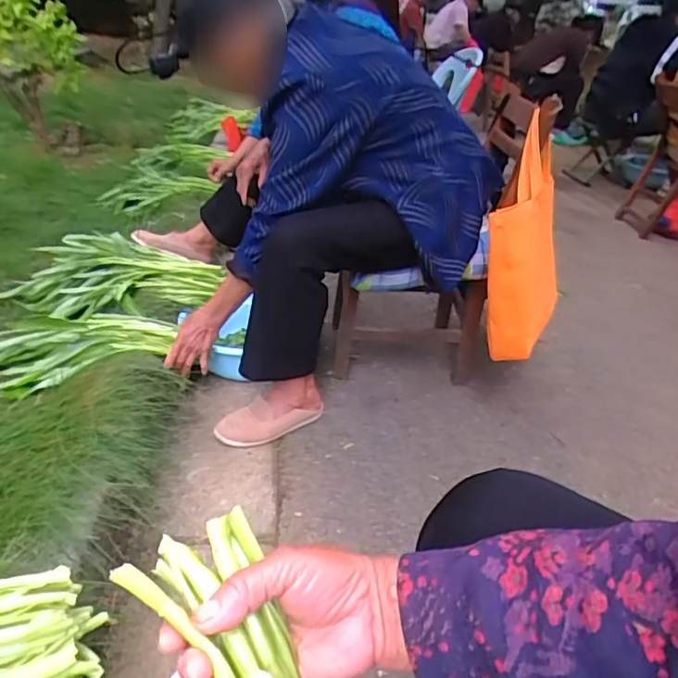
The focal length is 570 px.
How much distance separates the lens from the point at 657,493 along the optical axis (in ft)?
3.569

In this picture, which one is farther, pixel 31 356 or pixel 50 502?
pixel 31 356

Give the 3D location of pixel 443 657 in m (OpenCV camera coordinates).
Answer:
(0.056, 0.170, 0.306)

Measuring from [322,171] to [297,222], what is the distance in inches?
4.01

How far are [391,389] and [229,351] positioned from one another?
1.250ft

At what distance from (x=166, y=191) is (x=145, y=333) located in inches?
38.39

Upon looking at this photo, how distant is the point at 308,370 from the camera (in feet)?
3.743

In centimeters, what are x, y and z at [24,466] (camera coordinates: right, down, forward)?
(-46.1, 18.7, 83.7)

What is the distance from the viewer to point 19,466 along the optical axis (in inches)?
33.04

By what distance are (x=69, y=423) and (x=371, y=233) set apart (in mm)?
591

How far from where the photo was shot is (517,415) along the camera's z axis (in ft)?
4.188

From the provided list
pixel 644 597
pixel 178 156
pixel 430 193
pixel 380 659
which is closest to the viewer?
pixel 644 597

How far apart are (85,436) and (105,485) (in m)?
0.085

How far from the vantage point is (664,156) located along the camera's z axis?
7.986 feet

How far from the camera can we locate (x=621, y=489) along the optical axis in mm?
1095

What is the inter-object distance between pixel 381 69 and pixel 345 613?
94.7 cm

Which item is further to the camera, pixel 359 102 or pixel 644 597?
pixel 359 102

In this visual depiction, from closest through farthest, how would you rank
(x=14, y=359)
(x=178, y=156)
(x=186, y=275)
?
(x=14, y=359) → (x=186, y=275) → (x=178, y=156)

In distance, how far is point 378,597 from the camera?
12.77 inches

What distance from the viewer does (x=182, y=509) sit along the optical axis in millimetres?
1001

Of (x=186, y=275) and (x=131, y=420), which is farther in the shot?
(x=186, y=275)

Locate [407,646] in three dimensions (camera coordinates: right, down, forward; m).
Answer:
(0.037, 0.169, 0.313)

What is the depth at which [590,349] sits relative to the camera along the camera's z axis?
62.10 inches
